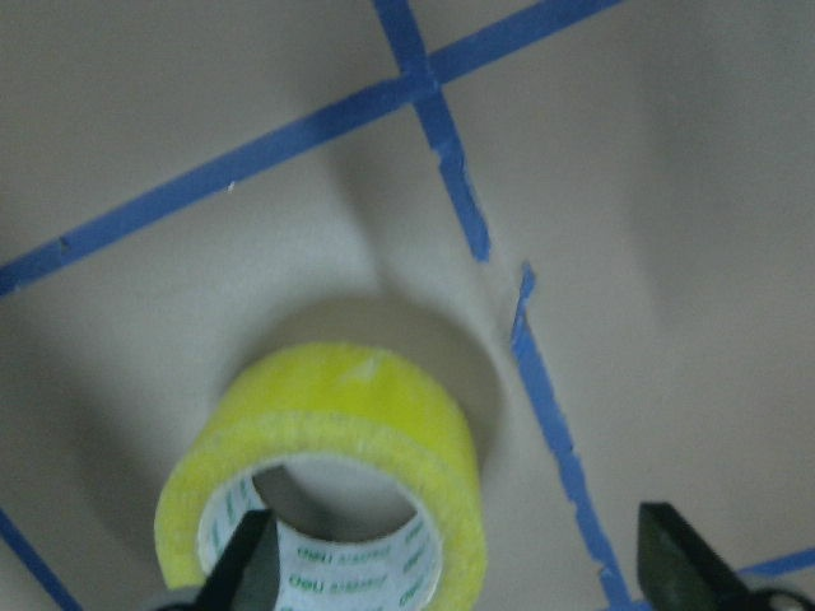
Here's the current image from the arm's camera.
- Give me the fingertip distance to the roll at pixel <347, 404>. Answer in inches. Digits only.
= 1.9
